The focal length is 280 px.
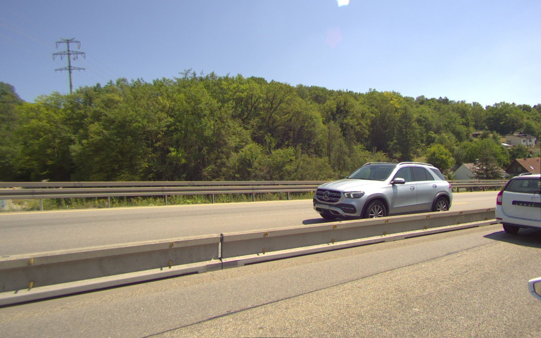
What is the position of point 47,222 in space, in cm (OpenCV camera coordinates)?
(-583, 128, 718)

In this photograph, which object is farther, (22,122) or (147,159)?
(22,122)

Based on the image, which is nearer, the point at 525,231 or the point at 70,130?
the point at 525,231

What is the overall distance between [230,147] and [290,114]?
58.2 feet

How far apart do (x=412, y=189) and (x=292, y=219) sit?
3526 mm

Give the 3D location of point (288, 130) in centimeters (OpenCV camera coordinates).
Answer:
(427, -1053, 7459)

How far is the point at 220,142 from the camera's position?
54478 millimetres

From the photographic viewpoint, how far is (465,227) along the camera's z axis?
755 centimetres

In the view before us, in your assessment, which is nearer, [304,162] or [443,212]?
[443,212]

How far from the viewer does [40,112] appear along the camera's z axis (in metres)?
68.0

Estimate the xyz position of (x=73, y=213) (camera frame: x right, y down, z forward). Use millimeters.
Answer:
(-5860, 1216, 8166)

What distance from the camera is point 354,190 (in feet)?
26.2

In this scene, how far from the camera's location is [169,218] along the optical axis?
7.92 meters

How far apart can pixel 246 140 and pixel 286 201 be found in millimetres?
50242

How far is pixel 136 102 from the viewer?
59467 millimetres

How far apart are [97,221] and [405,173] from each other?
936 centimetres

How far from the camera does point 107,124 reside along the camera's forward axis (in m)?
53.6

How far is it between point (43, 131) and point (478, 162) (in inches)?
4374

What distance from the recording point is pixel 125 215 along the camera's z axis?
821cm

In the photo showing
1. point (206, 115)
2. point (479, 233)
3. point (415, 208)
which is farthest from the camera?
point (206, 115)

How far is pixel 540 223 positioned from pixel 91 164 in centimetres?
6214

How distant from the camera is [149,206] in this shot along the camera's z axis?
1005 cm

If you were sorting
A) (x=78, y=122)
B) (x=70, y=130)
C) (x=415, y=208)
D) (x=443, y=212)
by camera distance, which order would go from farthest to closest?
(x=78, y=122) → (x=70, y=130) → (x=415, y=208) → (x=443, y=212)
